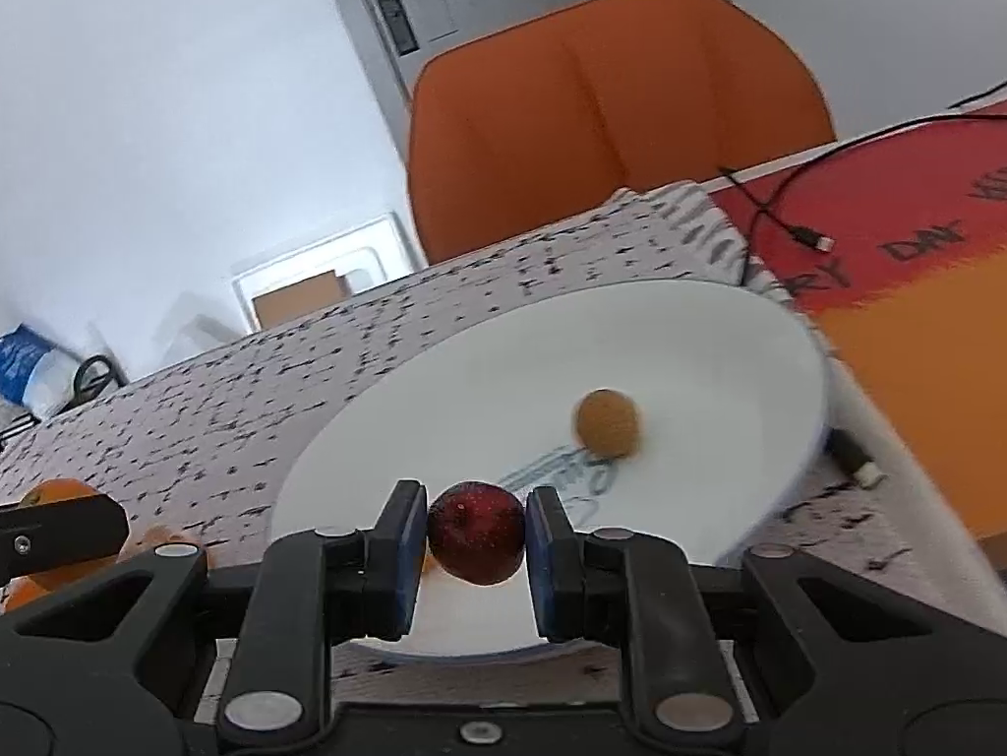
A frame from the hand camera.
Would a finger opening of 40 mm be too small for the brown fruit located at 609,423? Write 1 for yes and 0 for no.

0

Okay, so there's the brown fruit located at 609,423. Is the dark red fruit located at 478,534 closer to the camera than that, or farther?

Closer

